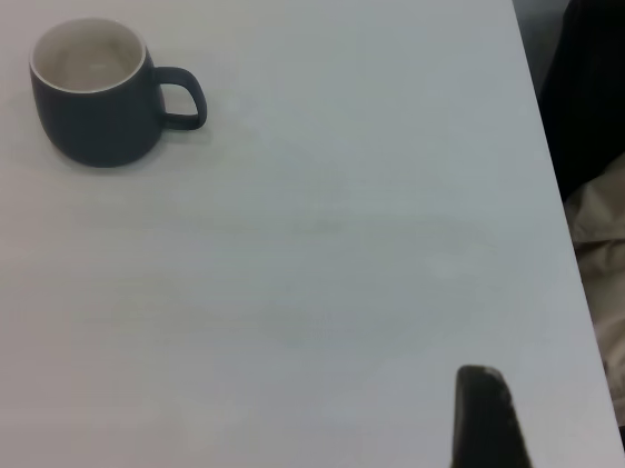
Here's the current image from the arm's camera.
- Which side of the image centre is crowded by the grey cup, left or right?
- left
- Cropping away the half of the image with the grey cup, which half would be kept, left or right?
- right
